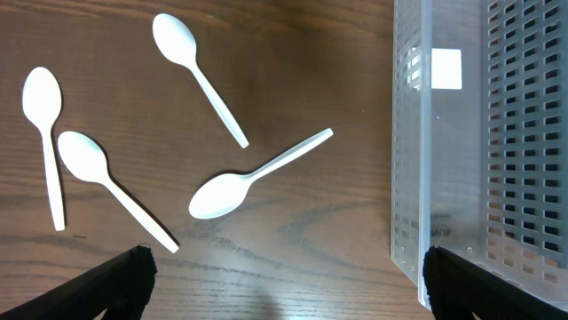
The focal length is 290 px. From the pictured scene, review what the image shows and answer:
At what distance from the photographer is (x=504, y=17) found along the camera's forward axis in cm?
29.9

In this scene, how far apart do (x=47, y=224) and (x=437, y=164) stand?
418 mm

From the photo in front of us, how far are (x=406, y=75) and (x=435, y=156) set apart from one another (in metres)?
0.098

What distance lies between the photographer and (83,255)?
0.963ft

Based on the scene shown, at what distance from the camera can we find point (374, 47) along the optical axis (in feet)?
1.043

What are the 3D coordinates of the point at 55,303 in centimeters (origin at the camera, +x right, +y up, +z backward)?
(-4.7, -2.9, -5.8)

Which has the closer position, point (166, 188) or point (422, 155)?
point (422, 155)

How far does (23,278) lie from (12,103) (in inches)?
7.02

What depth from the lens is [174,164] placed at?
0.988 ft

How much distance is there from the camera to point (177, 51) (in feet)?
0.996

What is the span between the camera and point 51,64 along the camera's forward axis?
0.296 metres

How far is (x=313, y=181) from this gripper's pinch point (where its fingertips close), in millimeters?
217

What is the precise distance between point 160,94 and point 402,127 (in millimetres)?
254

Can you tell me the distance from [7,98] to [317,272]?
0.368 m

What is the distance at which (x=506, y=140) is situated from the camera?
0.295 meters

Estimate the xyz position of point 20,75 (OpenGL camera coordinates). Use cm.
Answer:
(-27.4, 8.8, -29.4)

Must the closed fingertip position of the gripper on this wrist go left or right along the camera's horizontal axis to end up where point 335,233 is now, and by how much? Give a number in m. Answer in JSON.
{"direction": "right", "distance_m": 0.053}

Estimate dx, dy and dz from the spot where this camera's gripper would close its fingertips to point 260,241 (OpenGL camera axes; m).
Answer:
(-0.027, -0.052, -0.210)

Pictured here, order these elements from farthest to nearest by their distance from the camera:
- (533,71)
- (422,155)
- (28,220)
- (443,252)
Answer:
1. (28,220)
2. (533,71)
3. (422,155)
4. (443,252)

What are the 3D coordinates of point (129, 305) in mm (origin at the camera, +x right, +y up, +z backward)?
(-46, -42, -83)

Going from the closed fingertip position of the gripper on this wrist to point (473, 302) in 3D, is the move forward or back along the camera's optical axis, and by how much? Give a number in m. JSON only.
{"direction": "back", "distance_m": 0.024}

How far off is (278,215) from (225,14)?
22.2 centimetres

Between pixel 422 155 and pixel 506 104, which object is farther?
pixel 506 104

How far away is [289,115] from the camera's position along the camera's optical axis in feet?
1.017

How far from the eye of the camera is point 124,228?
29.7cm

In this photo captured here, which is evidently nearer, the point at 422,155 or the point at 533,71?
the point at 422,155

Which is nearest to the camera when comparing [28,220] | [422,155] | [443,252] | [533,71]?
[443,252]
